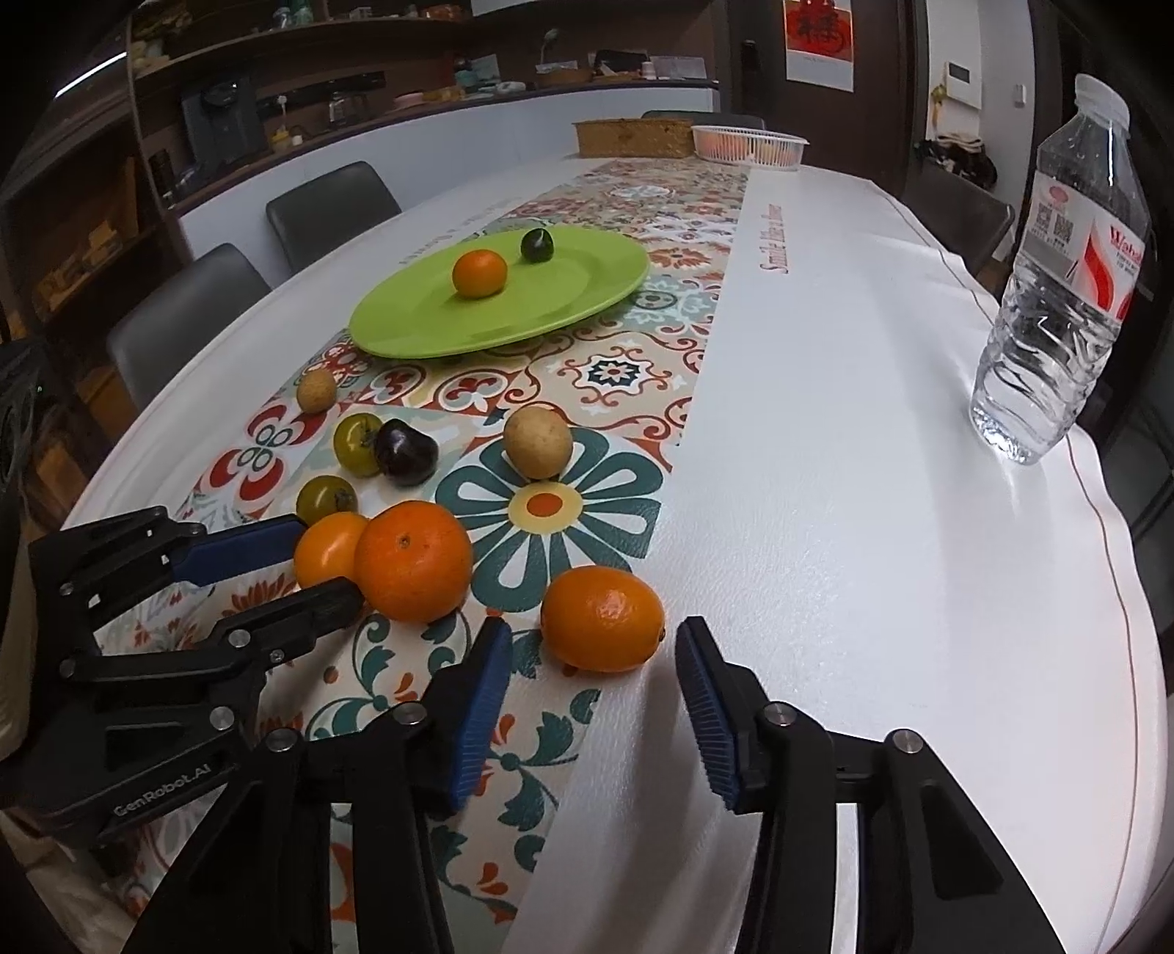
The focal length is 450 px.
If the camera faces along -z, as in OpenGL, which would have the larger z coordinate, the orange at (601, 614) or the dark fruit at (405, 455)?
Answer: The orange.
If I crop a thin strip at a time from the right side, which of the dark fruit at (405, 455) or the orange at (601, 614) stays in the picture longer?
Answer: The dark fruit.
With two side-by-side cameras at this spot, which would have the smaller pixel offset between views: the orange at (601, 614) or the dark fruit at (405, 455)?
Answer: The dark fruit.
